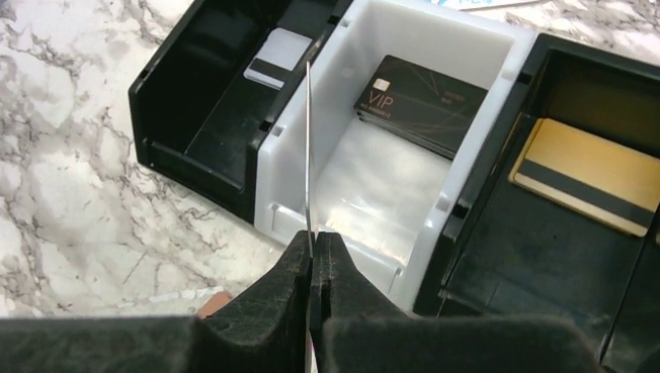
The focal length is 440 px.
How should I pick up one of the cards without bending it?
Hold it gently by its edges.
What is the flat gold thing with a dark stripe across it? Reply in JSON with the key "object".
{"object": "card"}
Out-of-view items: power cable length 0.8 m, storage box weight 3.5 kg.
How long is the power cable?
The power cable is 0.8 m long.
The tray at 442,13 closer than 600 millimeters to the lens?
Yes
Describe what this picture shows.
A gripper is held above a marble-patterned surface with black and white trays holding silvery, black and gold cards.
